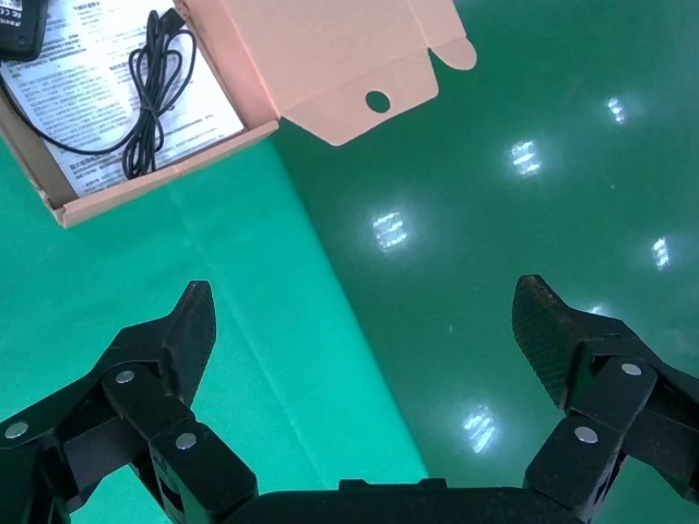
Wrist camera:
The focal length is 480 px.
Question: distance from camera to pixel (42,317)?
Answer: 0.334 m

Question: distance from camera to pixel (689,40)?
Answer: 0.890 m

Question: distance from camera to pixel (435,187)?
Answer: 0.550 m

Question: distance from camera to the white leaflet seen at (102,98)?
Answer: 0.367 m

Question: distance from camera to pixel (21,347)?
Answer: 0.325 m

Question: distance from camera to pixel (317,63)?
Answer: 0.405 m

